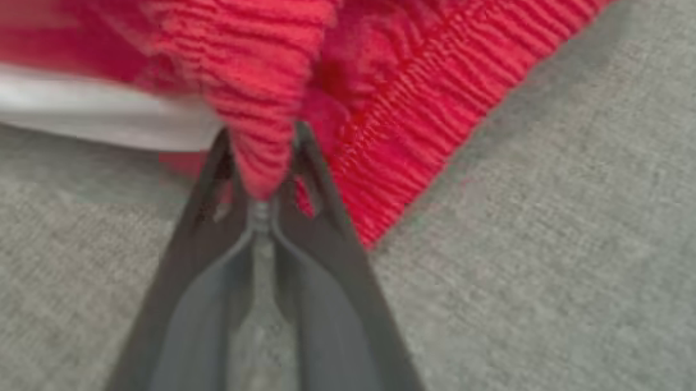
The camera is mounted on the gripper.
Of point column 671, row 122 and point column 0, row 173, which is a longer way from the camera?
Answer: point column 671, row 122
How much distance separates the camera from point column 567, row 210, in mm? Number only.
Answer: 136
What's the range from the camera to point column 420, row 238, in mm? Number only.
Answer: 128
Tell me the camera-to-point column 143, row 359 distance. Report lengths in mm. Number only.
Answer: 64
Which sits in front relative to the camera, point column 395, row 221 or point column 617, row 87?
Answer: point column 395, row 221
